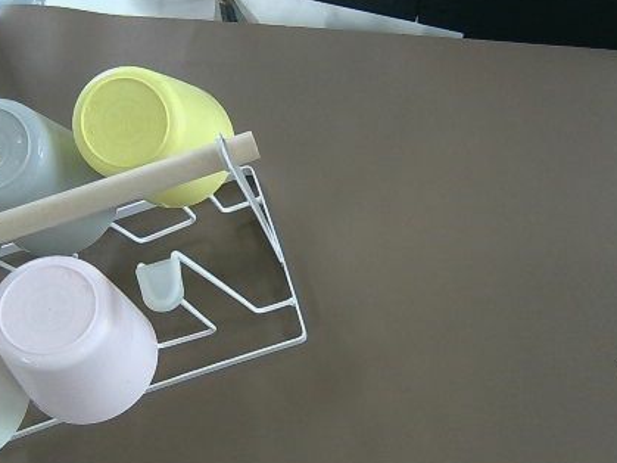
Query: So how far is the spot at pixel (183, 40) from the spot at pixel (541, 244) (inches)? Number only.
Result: 12.1
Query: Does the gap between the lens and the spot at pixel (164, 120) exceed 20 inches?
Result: no
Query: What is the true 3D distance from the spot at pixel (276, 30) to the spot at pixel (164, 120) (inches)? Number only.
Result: 8.9
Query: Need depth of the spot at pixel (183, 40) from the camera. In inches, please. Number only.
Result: 21.3
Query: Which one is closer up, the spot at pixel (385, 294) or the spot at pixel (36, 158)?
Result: spot at pixel (36, 158)
